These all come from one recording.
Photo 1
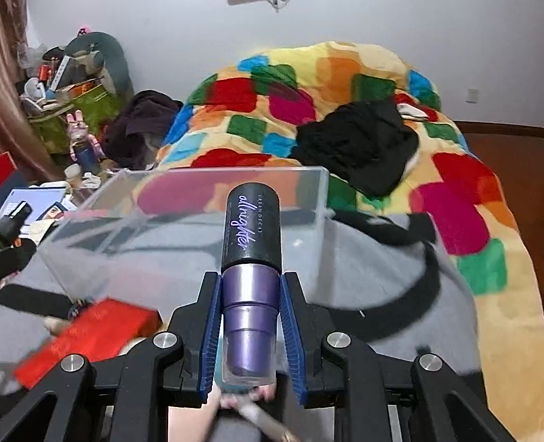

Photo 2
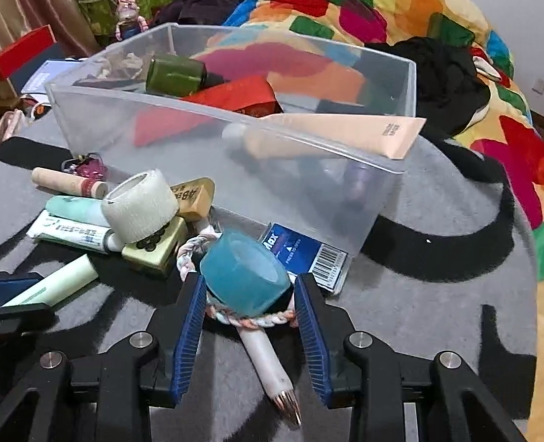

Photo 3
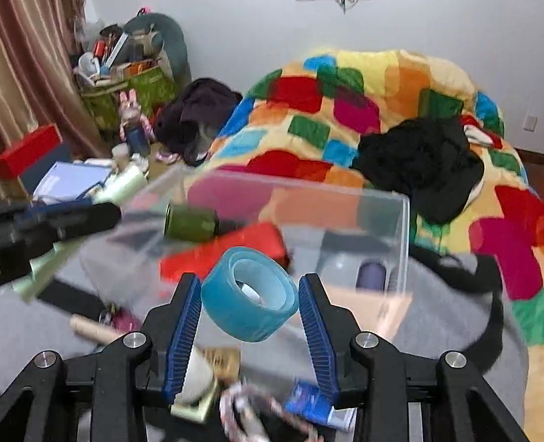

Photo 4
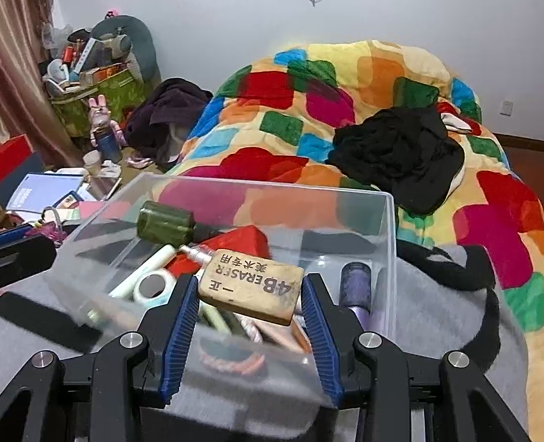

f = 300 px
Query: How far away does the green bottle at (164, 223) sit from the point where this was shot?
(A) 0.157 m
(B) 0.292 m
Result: B
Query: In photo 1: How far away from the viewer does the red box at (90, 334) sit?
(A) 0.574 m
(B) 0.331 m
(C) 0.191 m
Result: C
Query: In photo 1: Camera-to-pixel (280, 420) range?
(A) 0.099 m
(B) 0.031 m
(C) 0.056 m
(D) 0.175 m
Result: D
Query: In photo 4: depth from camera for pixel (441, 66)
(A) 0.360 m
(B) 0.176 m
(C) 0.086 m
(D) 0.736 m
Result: D
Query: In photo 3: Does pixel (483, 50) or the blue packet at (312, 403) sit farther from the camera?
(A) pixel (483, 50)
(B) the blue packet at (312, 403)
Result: A
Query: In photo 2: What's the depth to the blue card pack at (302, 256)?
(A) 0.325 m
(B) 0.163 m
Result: B
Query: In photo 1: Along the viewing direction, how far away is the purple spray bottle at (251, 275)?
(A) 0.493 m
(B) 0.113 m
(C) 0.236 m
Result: B
